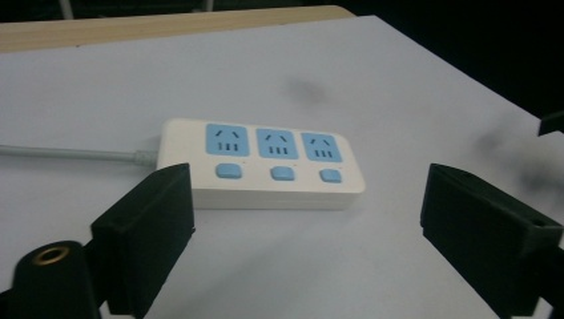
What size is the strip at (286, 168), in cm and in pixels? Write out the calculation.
True size ≈ 16.5 cm
Opposite edges: (157, 161), (360, 173)
Size in pixels = sqrt((360 - 157)^2 + (173 - 161)^2) = 203 px
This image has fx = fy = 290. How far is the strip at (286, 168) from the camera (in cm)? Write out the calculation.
Distance = focal length * true size / size in pixels = 290 * 16.5 / 203 = 23.6 cm
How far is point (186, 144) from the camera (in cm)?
22.2
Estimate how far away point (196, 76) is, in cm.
32.7
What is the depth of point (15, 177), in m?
0.201
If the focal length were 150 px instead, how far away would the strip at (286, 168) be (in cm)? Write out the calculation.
Distance = focal length * true size / size in pixels = 150 * 16.5 / 203 = 12.2 cm
